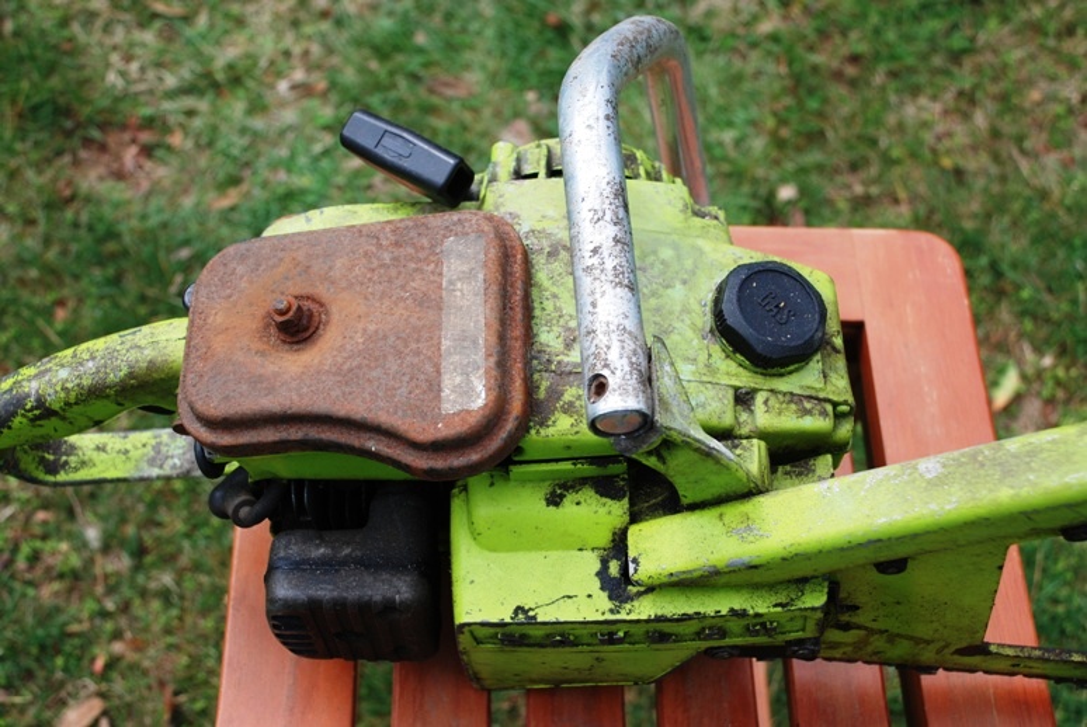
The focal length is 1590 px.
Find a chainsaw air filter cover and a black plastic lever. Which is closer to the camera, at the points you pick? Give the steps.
Chainsaw air filter cover: pixel (364, 344), depth ≈ 66.9 cm
Black plastic lever: pixel (407, 157), depth ≈ 76.8 cm
Compare the depths: 66.9 < 76.8
Closer: chainsaw air filter cover
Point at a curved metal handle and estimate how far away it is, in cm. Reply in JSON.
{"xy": [613, 211], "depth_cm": 63.9}
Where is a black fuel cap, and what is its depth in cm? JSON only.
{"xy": [770, 315], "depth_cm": 69.4}
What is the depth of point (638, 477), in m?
0.710
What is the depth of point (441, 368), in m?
0.660
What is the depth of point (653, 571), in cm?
68.0
